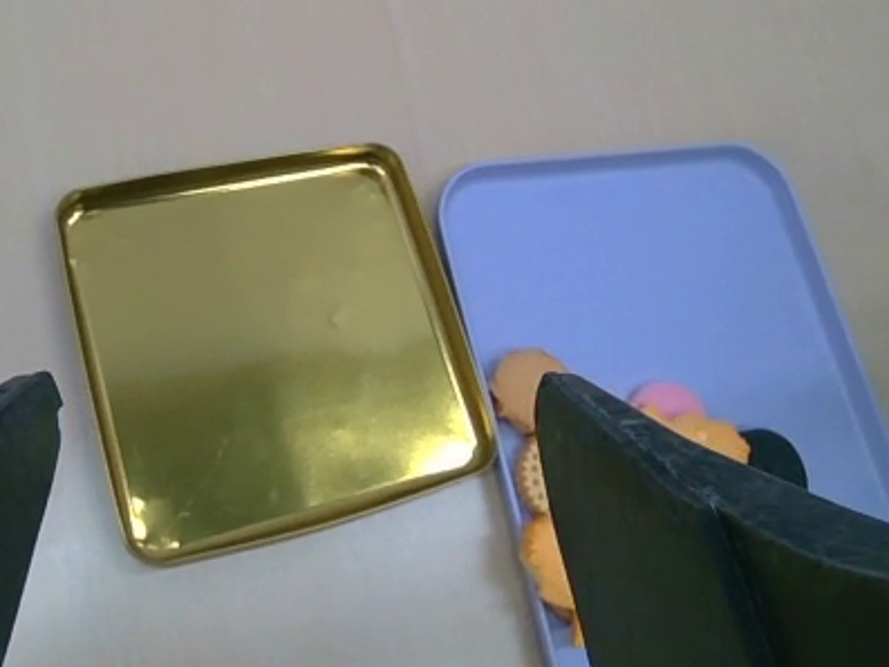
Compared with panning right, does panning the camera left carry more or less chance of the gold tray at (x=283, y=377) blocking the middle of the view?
more
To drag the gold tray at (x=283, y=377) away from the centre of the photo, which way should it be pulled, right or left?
left
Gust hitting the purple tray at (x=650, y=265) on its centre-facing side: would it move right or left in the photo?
right
